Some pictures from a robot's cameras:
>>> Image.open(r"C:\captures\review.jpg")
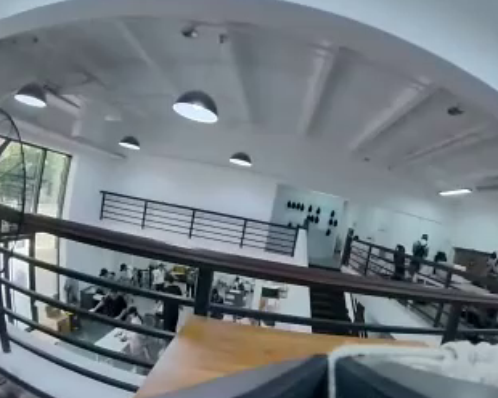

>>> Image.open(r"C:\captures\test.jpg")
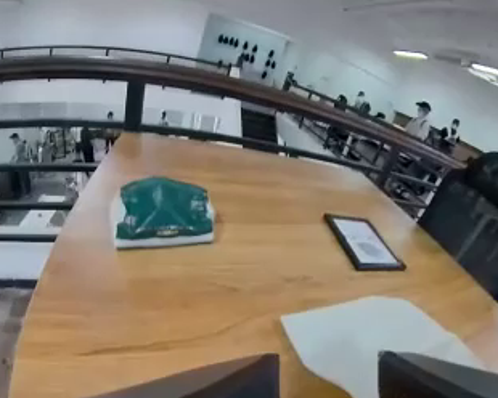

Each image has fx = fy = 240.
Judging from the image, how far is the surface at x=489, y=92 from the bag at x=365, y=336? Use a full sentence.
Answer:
The straight-line distance between the surface at x=489, y=92 and the bag at x=365, y=336 is 6.41 m.
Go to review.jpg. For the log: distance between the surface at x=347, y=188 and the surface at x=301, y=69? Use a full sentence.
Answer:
distance from the surface at x=347, y=188 to the surface at x=301, y=69 is roughly 3.47 m
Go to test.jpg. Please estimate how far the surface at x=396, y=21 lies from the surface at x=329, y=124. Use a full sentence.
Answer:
The surface at x=329, y=124 lies at a distance from the surface at x=396, y=21 of about 5.78 m.
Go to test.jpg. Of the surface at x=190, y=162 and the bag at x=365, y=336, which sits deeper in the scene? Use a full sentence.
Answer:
Depth comparison of the surface at x=190, y=162 and the bag at x=365, y=336: the farther is the surface at x=190, y=162.
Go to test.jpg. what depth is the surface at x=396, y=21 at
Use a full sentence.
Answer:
The surface at x=396, y=21 appears at a camera distance of 4.39 m.
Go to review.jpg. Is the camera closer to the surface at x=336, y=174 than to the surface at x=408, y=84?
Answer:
No.
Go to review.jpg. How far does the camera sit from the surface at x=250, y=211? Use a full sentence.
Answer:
Measured from the camera, the surface at x=250, y=211 is 6.59 m away.
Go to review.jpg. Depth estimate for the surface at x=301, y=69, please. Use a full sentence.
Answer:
Relative to the camera, the surface at x=301, y=69 sits at a depth of 3.81 m.
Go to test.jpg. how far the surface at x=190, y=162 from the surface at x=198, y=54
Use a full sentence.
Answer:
The Euclidean distance from the surface at x=190, y=162 to the surface at x=198, y=54 measures 6.14 m.
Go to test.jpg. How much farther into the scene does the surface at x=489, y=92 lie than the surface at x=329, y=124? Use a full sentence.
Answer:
The additional distance from the camera to the surface at x=489, y=92, beyond the surface at x=329, y=124, is 2.41 m.
